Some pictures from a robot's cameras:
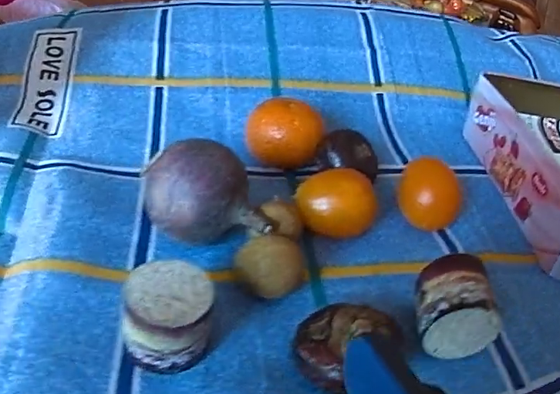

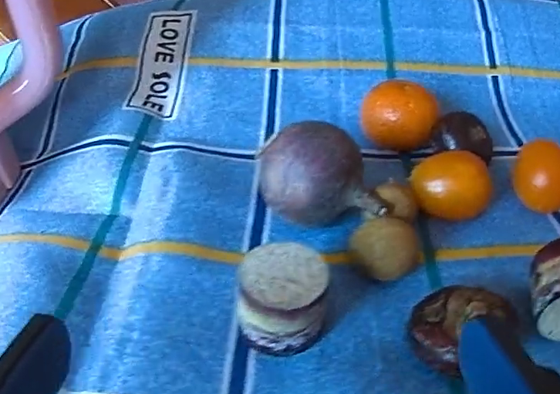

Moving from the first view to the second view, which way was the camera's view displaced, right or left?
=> Left.
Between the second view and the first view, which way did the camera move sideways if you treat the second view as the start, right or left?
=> Right.
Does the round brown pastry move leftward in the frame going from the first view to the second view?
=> No.
